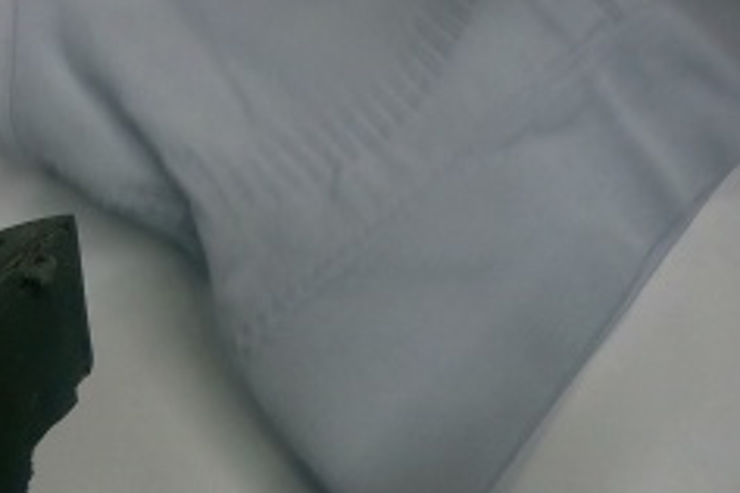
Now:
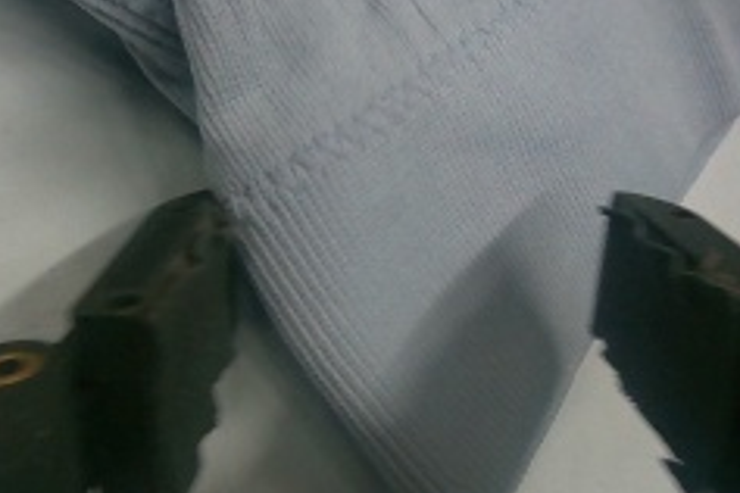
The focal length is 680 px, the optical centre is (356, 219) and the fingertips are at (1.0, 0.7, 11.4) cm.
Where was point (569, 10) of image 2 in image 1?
[498, 163]
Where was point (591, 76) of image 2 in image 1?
[529, 209]
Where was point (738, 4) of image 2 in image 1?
[672, 124]
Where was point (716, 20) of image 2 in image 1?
[649, 142]
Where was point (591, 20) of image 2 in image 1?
[520, 165]
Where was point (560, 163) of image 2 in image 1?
[496, 280]
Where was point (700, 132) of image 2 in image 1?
[651, 235]
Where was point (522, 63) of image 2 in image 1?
[456, 210]
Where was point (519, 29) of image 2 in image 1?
[452, 185]
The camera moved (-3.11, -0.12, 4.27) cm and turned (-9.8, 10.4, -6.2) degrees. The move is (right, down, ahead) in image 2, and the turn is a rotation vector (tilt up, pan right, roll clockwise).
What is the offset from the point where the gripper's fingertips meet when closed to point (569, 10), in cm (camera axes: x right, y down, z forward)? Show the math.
Same point in image 1: (498, 163)
Lens distortion: small
Corrected for the turn = (498, 163) rotated by (9.8, -10.4, 6.2) degrees = (386, 55)
Disparity in x = 386 - 569 = -183 px
Pixels from centre = 386 - 356 = 30 px
Depth = (focal length * move right - pixels from centre * move ahead) / disparity = (680 * (-3.11) - 30 * 4.27) / (-183) = (-2114.8 - 128.1) / (-183) = -2242.9 / (-183) = 12.3 cm
Right of the camera = (x - centre x) * depth / focal length = (569 - 356) * 12.3 / 680 = 3.9 cm
Down from the camera = (y - centre y) * depth / focal length = (10 - 219) * 12.3 / 680 = -3.8 cm
From the fingertips = (right, down, depth) - fingertips = (3.9, -3.8, 12.3) - (1.0, 0.7, 11.4) = (2.9, -4.5, 0.9) cm
Between the fingers? no
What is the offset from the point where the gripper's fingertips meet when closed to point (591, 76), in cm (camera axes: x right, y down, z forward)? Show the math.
Same point in image 1: (529, 209)
Lens distortion: small
Corrected for the turn = (529, 209) rotated by (9.8, -10.4, 6.2) degrees = (410, 105)
Disparity in x = 410 - 591 = -181 px
Pixels from centre = 410 - 356 = 54 px
Depth = (focal length * move right - pixels from centre * move ahead) / disparity = (680 * (-3.11) - 54 * 4.27) / (-181) = (-2114.8 - 230.58) / (-181) = -2345.38 / (-181) = 13.0 cm
Right of the camera = (x - centre x) * depth / focal length = (591 - 356) * 13.0 / 680 = 4.5 cm
Down from the camera = (y - centre y) * depth / focal length = (76 - 219) * 13.0 / 680 = -2.7 cm
From the fingertips = (right, down, depth) - fingertips = (4.5, -2.7, 13.0) - (1.0, 0.7, 11.4) = (3.5, -3.4, 1.6) cm
Between the fingers? no
